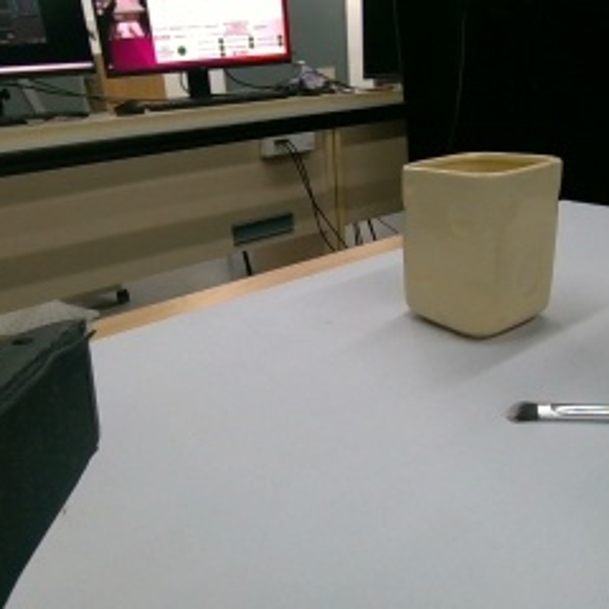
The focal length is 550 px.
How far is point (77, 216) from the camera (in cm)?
138.3
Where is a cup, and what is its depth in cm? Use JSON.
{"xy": [480, 239], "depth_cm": 33.4}
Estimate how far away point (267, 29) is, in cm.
180.6
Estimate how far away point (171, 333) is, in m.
0.422
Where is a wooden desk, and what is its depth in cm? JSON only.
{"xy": [143, 191], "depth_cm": 145.2}
